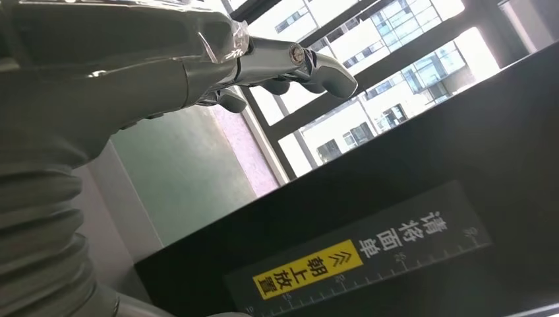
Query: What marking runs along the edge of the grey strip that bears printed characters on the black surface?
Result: A ruler-like scale of short tick marks runs along its edge.
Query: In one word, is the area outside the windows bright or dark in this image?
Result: Bright
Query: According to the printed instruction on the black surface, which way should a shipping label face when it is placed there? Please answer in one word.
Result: Up
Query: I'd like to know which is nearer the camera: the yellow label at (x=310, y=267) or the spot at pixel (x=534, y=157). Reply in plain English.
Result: For the yellow label at (x=310, y=267) versus the spot at pixel (x=534, y=157), closer to the camera is the spot at pixel (x=534, y=157).
